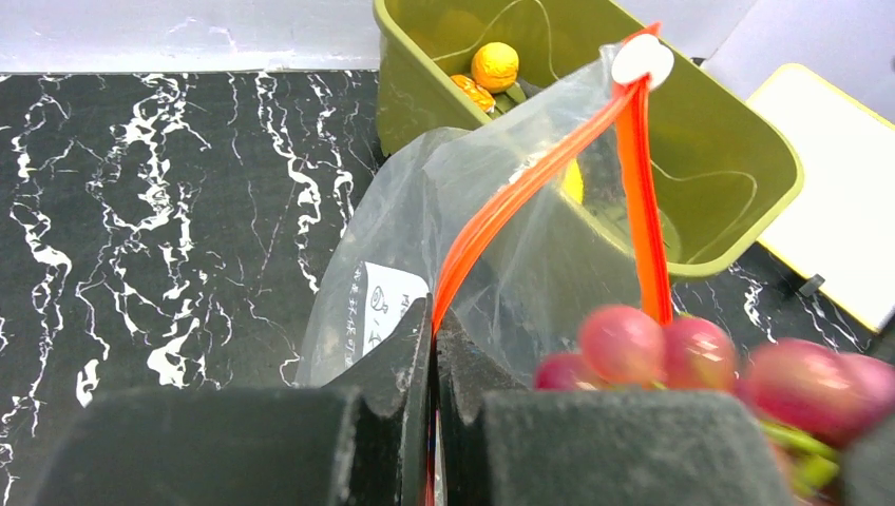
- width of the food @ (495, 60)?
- About 5.7 cm across.
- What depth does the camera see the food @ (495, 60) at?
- I'd estimate 54.6 cm.
